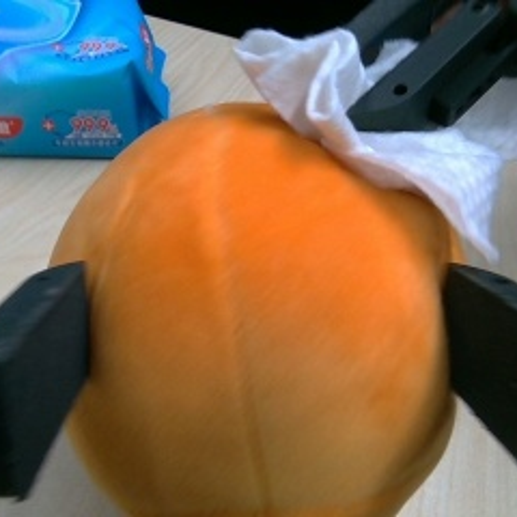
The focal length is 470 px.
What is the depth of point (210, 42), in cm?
43.2
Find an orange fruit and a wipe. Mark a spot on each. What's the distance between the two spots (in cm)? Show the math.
Orange fruit: pixel (250, 324), depth ≈ 7.6 cm
Wipe: pixel (414, 151), depth ≈ 10.2 cm
Difference in the image plane ≈ 5.1 cm
Depth difference = 10.2 − 7.6 = 2.6 cm
Total distance = √(difference in the image plane² + depth difference²) = √(5.1² + 2.6²) = 5.7 cm
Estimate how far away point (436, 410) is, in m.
0.084
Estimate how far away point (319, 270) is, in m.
0.078
